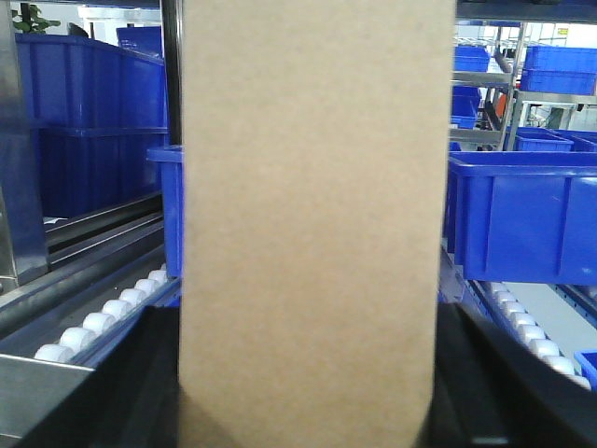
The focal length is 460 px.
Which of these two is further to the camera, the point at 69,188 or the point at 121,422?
the point at 69,188

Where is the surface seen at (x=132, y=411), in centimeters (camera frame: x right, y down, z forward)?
(-2.5, 3.1, 7.1)

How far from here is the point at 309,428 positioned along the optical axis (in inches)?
3.40

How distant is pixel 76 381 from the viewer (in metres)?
0.361

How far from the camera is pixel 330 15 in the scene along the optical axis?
0.079 meters

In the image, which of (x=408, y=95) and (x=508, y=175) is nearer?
(x=408, y=95)

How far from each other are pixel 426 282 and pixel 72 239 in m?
0.754

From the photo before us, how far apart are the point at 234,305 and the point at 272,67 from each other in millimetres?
43

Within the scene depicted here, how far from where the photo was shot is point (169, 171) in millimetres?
624

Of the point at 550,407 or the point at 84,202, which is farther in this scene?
the point at 84,202

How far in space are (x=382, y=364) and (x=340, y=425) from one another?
0.014m

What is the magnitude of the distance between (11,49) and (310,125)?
17.17 inches

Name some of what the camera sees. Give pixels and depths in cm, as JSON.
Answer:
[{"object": "cardboard box", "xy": [309, 187], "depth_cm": 7.8}]

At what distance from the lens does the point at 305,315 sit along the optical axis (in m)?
0.084

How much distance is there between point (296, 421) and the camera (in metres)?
0.086

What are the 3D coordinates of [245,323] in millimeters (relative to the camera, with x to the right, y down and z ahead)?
(-10, 21, 85)

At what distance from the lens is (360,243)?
0.081 meters

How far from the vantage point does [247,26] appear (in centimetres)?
7.9
